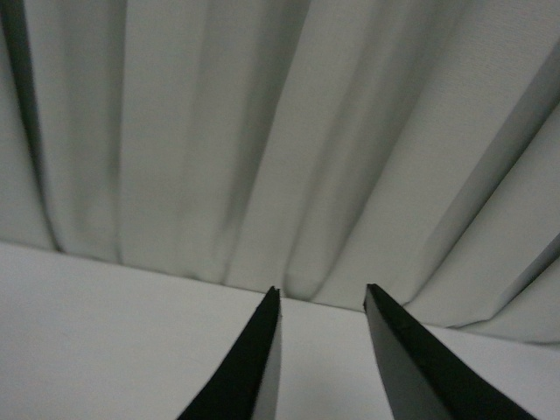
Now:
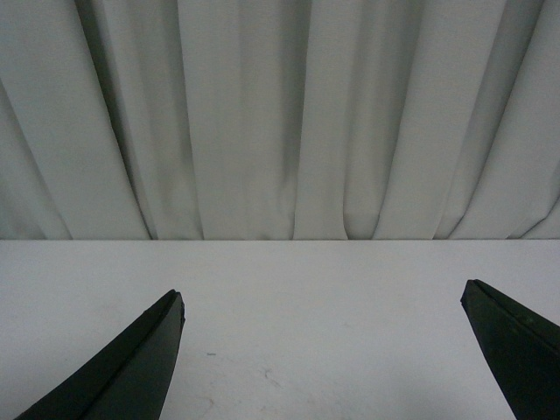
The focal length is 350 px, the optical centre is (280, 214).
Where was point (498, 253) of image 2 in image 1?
hidden
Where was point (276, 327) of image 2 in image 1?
[173, 407]
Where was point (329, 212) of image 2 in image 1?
[269, 269]
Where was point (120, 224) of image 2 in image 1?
[17, 227]
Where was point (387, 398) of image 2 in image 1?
out of view
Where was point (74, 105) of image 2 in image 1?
out of view
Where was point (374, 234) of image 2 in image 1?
[314, 298]
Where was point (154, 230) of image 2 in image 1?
[62, 242]
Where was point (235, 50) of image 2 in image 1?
[192, 72]
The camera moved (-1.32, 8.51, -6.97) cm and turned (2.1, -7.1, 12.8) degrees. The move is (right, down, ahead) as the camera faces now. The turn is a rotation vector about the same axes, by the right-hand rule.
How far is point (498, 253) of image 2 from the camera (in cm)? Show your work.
Match in image 1: hidden, so can't triangulate
Depth ≈ 53.6 cm
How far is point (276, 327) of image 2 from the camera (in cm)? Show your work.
Match in image 1: (173, 407)
Lens distortion: small
Without the rotation = (173, 407) rotated by (-2.1, 7.1, -12.8) degrees = (263, 434)
Shift in y = 434 - 327 = 107 px
Pixels from centre = 434 - 214 = 220 px
Depth = (focal length × move down - pixels from centre × move ahead) / shift = (350 × 8.51 - 220 × (-6.97)) / 107 = (2978.5 - (-1533.4)) / 107 = 4511.9 / 107 = 42.2 cm
